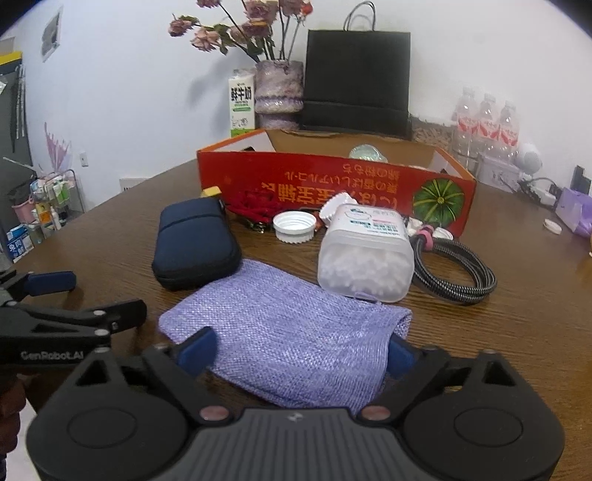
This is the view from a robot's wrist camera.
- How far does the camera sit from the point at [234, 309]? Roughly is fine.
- about 18 centimetres
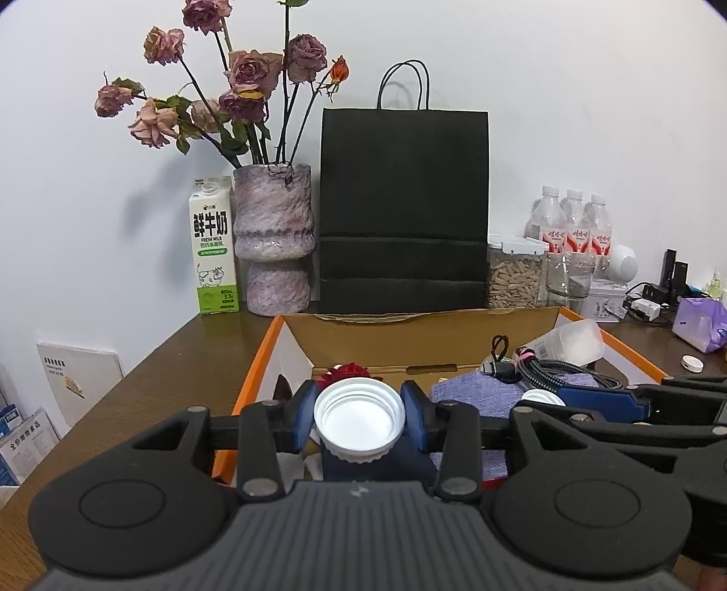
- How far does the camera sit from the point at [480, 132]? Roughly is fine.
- about 43 centimetres
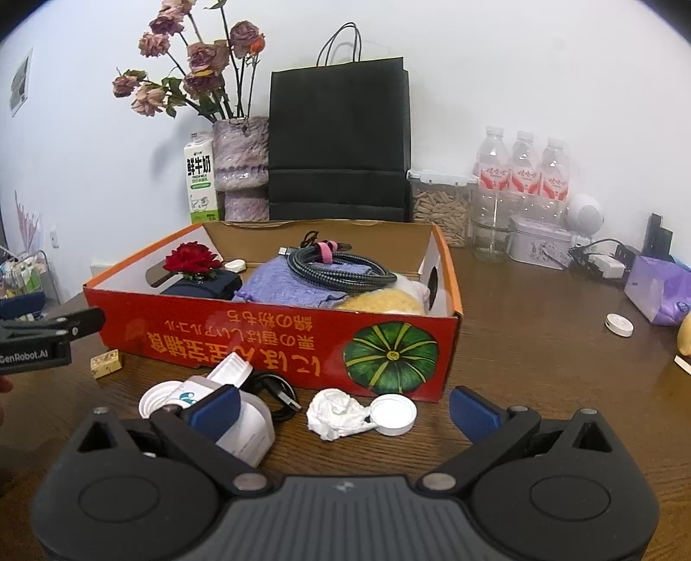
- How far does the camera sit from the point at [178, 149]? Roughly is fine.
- about 69 centimetres
